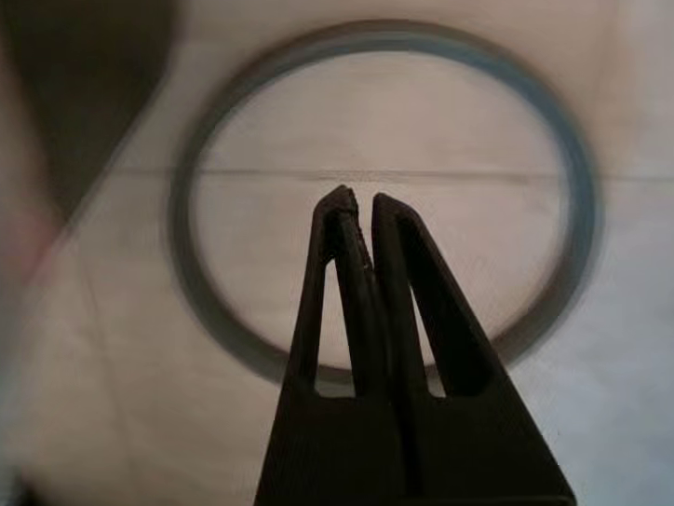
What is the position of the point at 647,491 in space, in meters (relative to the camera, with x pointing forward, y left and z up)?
(0.493, -0.252, -0.194)

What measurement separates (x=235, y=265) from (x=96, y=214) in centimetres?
9.0

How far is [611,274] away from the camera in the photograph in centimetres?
38.6

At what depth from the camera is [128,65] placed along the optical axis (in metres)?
0.319

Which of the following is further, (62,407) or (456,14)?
(62,407)

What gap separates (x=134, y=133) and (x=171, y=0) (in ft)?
0.250

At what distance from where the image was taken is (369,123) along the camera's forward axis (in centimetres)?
33.5

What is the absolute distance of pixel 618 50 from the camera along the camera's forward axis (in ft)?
1.011

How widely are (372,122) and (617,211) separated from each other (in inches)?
6.25

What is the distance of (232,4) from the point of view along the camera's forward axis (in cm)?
30.3

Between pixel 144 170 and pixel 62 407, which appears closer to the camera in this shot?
pixel 144 170

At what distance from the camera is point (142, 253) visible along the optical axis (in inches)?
14.69

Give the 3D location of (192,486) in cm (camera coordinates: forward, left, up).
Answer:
(50.0, 12.2, -19.5)

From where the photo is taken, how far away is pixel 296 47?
310mm

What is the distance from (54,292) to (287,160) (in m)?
0.183

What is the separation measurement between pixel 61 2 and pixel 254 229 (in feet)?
0.535

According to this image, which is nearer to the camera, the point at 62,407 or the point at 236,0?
the point at 236,0

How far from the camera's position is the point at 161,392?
440mm

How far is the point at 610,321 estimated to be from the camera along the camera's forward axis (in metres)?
0.405

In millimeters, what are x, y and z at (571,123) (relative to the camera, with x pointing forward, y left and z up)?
(329, -129, 72)

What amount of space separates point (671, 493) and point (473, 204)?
1.058 ft
